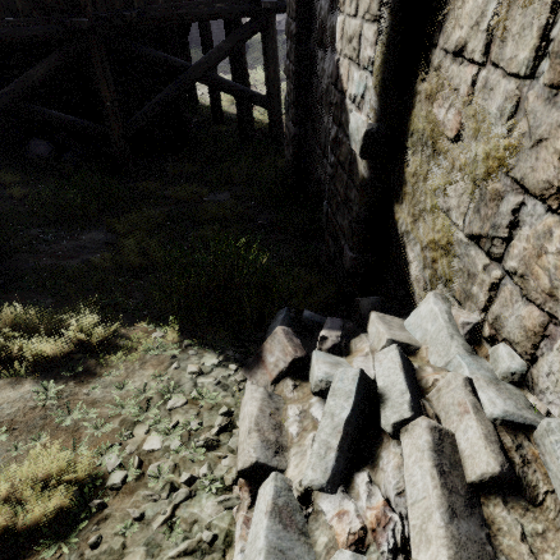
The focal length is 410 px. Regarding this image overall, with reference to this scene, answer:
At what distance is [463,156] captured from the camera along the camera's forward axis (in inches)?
111

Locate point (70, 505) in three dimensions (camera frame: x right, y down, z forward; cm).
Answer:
(-116, 126, 209)

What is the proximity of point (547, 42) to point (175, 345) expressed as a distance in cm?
328

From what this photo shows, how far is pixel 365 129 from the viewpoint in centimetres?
375

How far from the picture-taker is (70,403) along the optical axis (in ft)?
9.74

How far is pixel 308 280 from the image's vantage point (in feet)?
16.8

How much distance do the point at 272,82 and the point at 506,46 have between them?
421 inches

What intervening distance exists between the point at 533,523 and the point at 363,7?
383cm

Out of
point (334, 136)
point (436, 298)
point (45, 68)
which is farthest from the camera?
point (45, 68)

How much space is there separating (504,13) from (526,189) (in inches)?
36.9

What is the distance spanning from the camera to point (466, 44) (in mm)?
2822

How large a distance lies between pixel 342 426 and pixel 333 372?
47cm

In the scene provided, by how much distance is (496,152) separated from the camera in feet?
8.20

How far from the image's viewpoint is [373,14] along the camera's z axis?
3.44m

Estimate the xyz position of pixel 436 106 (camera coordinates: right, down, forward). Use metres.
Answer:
(1.14, -1.25, 3.23)

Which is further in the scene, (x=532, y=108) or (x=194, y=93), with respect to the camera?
(x=194, y=93)

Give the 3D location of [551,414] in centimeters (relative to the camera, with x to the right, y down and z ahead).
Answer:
(141, 72, 218)

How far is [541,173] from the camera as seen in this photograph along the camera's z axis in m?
2.21

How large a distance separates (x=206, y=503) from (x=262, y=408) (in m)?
0.70

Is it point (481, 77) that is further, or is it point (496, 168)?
point (481, 77)

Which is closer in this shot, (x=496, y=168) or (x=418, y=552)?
(x=418, y=552)

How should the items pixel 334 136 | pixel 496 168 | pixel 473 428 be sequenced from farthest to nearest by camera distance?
pixel 334 136, pixel 496 168, pixel 473 428

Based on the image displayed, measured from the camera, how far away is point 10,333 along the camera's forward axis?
3442mm
